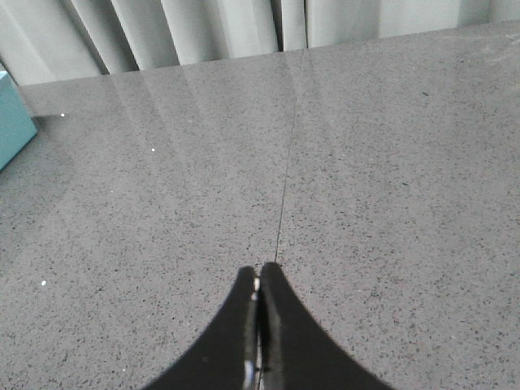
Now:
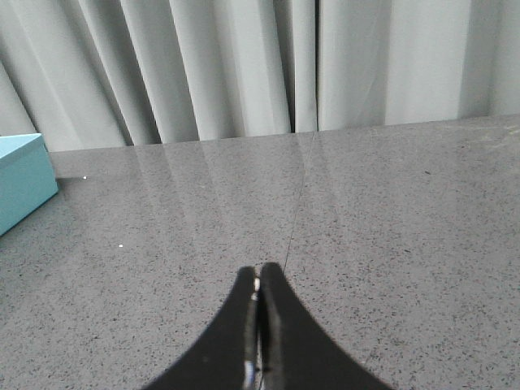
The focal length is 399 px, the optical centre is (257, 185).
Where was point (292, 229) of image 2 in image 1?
[286, 166]
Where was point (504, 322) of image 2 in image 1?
[501, 255]
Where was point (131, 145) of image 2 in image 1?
[106, 74]
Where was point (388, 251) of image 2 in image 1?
[386, 185]
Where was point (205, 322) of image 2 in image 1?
[207, 269]
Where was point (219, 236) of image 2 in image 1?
[213, 177]
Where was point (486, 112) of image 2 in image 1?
[487, 17]
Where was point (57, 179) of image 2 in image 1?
[33, 118]
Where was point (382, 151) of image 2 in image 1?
[377, 70]
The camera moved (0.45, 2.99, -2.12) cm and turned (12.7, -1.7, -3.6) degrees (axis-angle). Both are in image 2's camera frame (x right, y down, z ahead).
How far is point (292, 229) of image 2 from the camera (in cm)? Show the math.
Same point in image 1: (286, 166)
Lens distortion: small
Without the rotation = (286, 166) rotated by (-12.7, 1.7, 3.6) degrees = (297, 257)
Disparity in y = 257 - 229 = 28 px
Pixels from centre = 257 - 185 = 72 px
Depth = (focal length · move down - pixels from centre · move ahead) / disparity = (399 · 2.99 - 72 · (-2.12)) / 28 = (1193.01 - (-152.64)) / 28 = 1345.65 / 28 = 48.1 cm
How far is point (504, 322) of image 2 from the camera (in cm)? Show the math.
Same point in image 1: (501, 255)
Lens distortion: small
Without the rotation = (501, 255) rotated by (-12.7, 1.7, 3.6) degrees = (528, 372)
Disparity in y = 372 - 322 = 50 px
Pixels from centre = 372 - 185 = 187 px
Depth = (focal length · move down - pixels from centre · move ahead) / disparity = (399 · 2.99 - 187 · (-2.12)) / 50 = (1193.01 - (-396.44)) / 50 = 1589.45 / 50 = 31.8 cm
